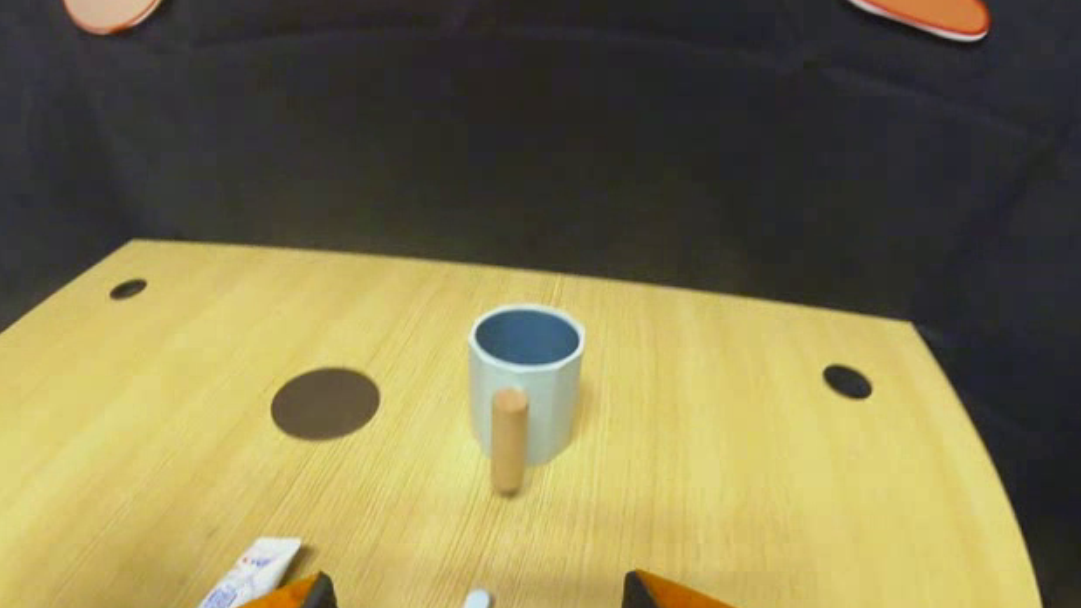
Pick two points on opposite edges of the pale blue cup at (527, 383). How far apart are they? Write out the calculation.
True span ≈ 6.7 cm
Edges: (471, 375), (577, 390)
Span in pixels = √((577 - 471)² + (390 - 375)²) = 107 px
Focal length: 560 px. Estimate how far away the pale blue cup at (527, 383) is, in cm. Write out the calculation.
Distance = focal length · true span / span in pixels = 560 · 6.7 / 107 = 35.1 cm
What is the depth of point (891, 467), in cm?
35.0
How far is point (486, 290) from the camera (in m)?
0.59
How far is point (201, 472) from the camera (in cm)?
36.1
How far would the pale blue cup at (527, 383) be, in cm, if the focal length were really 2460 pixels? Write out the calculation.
Distance = focal length · true span / span in pixels = 2460 · 6.7 / 107 = 154.0 cm
